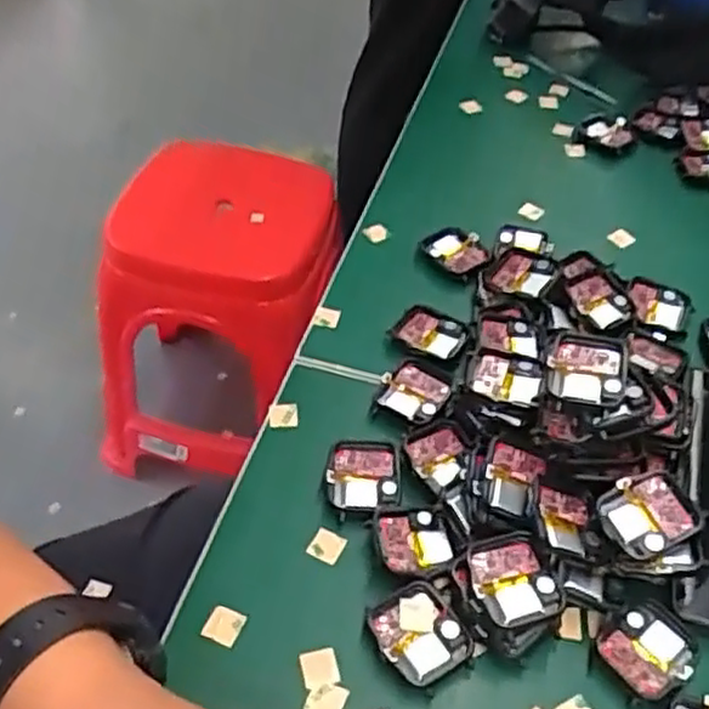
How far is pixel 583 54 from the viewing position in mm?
775

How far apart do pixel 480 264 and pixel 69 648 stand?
35.3 centimetres

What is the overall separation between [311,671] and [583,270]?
0.998 ft

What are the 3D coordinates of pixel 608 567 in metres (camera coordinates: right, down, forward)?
(0.119, 0.099, 0.366)

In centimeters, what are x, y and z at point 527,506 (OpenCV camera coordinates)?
(8.2, 7.2, 37.6)

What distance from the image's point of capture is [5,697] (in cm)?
27.9

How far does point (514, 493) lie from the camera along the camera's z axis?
1.264ft

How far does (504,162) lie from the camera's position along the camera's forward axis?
661 millimetres

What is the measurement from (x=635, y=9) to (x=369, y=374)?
55.1 cm

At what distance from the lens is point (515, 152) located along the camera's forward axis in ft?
2.181

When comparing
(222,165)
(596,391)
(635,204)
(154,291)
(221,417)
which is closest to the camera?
(596,391)

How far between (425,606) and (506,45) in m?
0.579

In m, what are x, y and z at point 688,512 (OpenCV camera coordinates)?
(0.158, 0.075, 0.369)

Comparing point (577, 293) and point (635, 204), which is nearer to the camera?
point (577, 293)

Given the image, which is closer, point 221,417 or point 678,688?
point 678,688

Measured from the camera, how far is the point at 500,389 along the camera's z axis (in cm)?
42.5

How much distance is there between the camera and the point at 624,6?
78.2 cm

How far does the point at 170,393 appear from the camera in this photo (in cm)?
148.9

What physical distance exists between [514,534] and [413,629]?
0.063 meters

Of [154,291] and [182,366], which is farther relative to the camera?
[182,366]

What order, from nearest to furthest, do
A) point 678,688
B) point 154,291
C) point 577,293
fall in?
point 678,688
point 577,293
point 154,291

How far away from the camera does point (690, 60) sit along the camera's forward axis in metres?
0.719

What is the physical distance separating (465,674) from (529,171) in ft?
1.393
